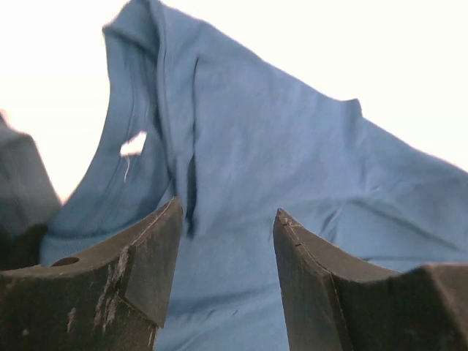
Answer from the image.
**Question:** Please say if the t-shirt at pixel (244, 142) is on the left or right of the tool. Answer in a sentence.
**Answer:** I'm going with right.

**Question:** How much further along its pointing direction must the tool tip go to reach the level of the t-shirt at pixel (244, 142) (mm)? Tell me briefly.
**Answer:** 104 mm from the fingertips.

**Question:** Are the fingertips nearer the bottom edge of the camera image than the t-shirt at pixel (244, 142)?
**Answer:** Yes.

